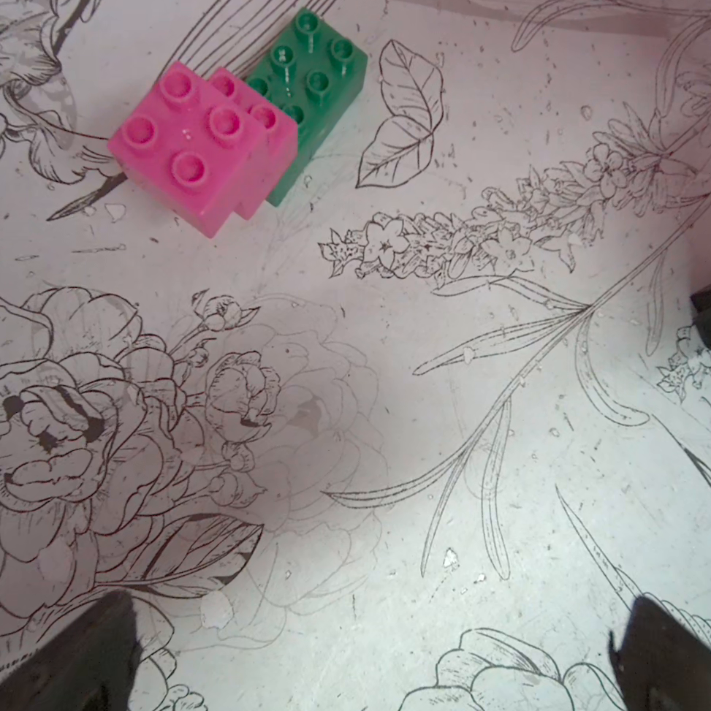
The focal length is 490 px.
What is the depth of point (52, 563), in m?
0.171
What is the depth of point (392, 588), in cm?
18.7
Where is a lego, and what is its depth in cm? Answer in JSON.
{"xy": [191, 145], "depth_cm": 13.8}
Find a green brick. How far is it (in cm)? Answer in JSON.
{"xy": [308, 75], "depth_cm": 18.3}
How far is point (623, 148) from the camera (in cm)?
22.7
